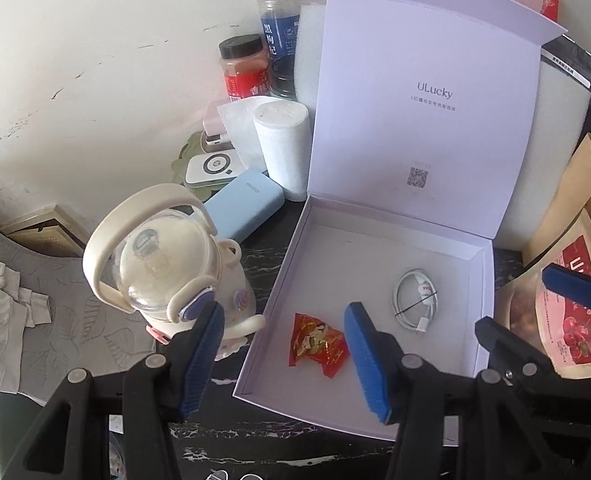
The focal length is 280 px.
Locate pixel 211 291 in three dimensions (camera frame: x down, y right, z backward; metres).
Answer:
(0.032, -0.052, -0.167)

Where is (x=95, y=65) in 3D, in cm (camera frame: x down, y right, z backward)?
(-27.3, -31.2, -29.1)

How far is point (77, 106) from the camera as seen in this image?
0.34 meters

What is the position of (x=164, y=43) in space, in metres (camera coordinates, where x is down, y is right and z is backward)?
(-0.284, -0.187, -0.298)

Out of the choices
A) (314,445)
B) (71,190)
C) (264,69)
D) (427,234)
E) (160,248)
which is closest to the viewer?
(160,248)

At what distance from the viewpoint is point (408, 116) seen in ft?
0.74

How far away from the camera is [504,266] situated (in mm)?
293

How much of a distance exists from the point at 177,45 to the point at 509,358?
47.7 centimetres

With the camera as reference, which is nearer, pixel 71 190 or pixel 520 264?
pixel 520 264

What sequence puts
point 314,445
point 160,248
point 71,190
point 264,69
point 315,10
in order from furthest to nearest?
1. point 71,190
2. point 264,69
3. point 314,445
4. point 315,10
5. point 160,248

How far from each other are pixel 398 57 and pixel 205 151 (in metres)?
0.32

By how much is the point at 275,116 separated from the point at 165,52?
231 mm

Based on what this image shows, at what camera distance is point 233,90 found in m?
0.34

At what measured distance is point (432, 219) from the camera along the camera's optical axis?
0.879ft

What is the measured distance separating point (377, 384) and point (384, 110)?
0.759 ft

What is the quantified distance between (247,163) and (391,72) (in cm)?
22.4

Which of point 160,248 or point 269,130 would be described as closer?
point 160,248

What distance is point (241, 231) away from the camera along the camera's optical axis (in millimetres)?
322

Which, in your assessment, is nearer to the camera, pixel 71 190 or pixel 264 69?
pixel 264 69

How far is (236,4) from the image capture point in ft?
0.88

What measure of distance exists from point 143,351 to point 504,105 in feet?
2.45

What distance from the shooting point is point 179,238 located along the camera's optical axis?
172mm

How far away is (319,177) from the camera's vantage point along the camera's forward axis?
28.5cm
